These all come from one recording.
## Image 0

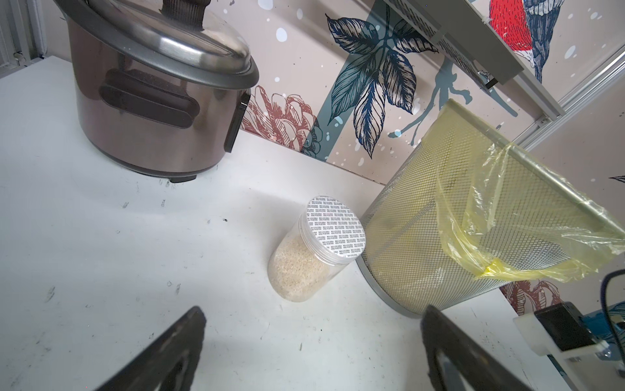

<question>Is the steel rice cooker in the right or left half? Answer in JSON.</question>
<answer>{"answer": "left"}</answer>
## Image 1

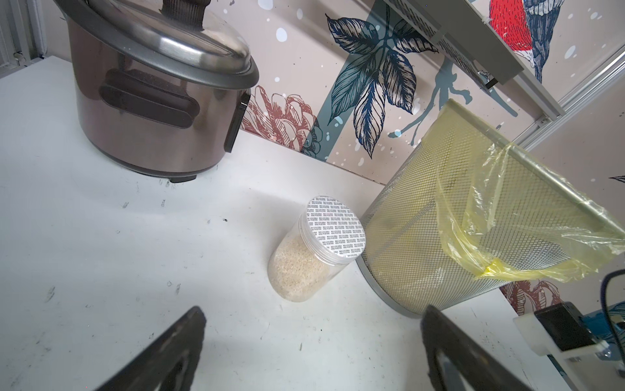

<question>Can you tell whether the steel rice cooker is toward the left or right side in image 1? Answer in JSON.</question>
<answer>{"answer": "left"}</answer>
